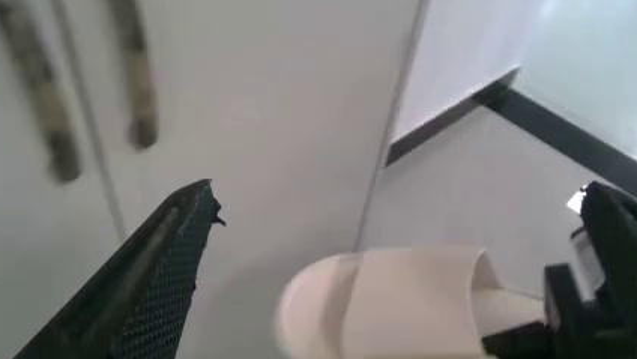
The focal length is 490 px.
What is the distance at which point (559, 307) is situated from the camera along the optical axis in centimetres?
25.7

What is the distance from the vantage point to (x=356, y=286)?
0.312 metres

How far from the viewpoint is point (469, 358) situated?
26.0cm

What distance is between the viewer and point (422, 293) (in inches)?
11.67

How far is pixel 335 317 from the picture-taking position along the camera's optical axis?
0.310m

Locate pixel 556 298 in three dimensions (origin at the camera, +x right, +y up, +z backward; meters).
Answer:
(0.135, -0.067, -0.262)

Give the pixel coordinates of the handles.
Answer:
[132, 45]

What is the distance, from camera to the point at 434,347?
269mm

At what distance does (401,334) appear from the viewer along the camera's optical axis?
0.918 ft

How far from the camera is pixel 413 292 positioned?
29.9 centimetres
